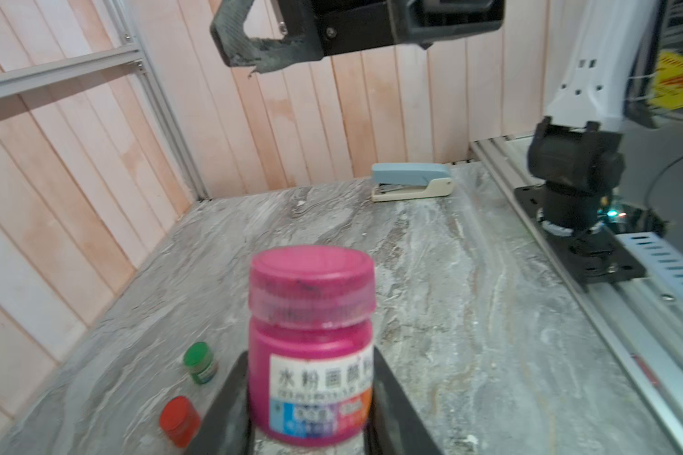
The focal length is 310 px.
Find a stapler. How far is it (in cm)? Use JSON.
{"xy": [404, 181], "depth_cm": 56.4}
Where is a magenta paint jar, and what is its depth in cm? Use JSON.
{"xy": [327, 379], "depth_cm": 6.5}
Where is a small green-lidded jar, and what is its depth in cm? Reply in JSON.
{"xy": [201, 364], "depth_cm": 37.3}
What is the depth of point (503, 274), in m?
0.400
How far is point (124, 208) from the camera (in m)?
0.643
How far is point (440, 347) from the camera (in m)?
0.345
